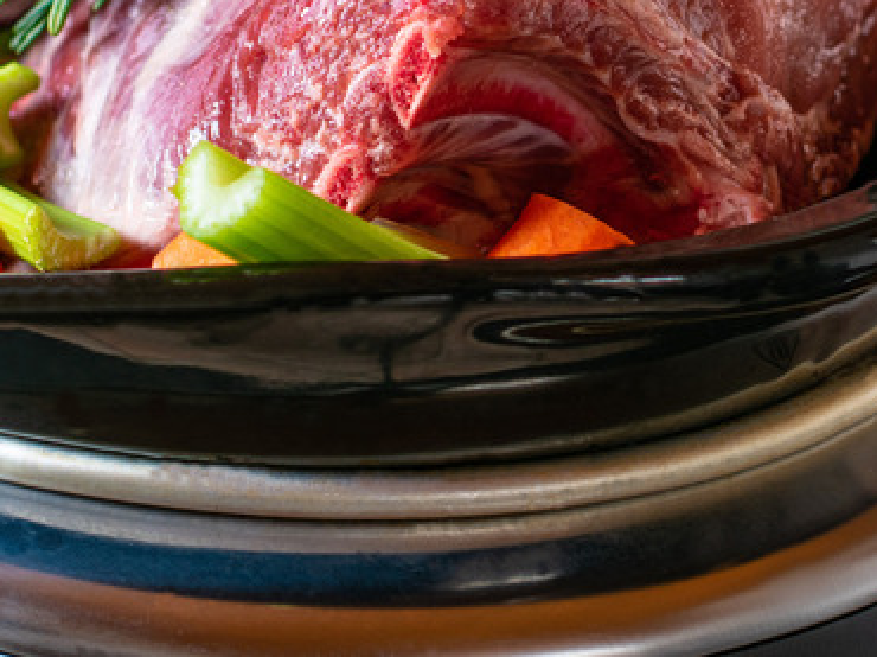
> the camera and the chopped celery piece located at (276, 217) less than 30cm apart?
nope
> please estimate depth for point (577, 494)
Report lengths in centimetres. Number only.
53.9
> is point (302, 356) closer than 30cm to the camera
nope
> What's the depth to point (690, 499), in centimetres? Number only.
54.8
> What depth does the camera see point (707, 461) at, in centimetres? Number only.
54.7
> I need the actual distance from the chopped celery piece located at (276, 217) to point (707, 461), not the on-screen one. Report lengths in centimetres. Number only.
10.5
